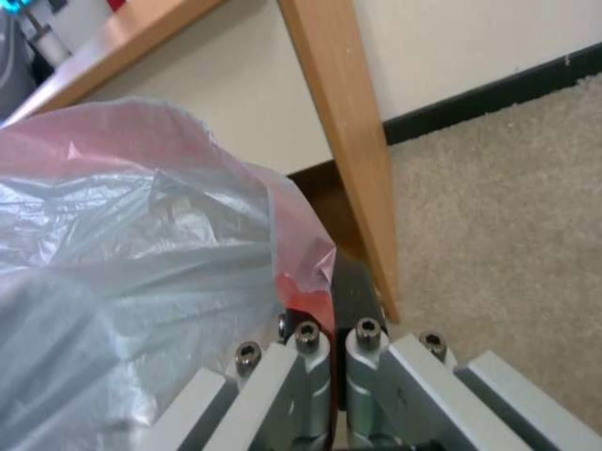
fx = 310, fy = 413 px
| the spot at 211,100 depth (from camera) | 330 millimetres |
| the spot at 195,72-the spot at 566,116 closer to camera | the spot at 195,72 |
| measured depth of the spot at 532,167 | 573 millimetres |
